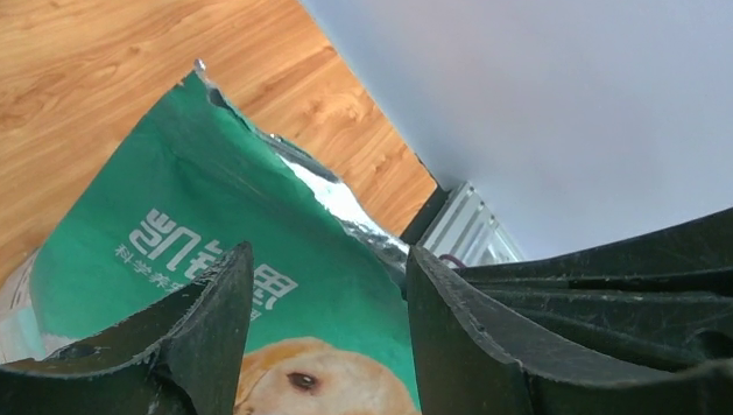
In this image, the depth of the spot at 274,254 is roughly 0.174 m.
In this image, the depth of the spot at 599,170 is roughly 0.696 m.
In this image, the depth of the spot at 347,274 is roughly 0.174 m.
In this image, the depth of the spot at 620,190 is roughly 0.698 m.
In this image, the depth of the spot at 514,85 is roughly 0.684 m.
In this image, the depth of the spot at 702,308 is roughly 0.136 m.
